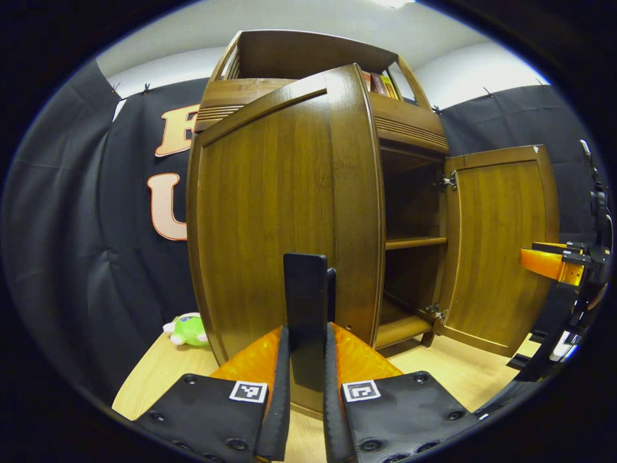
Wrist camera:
Prompt: depth from camera for the green plush toy
Answer in centimetres. Round it. Digits only.
Response: 51

Prompt: What's the distance to point <128, 224> from the camera position (centimetres)? Round it. Digits only.
Response: 63

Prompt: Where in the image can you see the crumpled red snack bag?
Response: not in this picture

Prompt: checking depth order, point <390, 289> or point <464, 145> nearer the camera?
Response: point <390, 289>

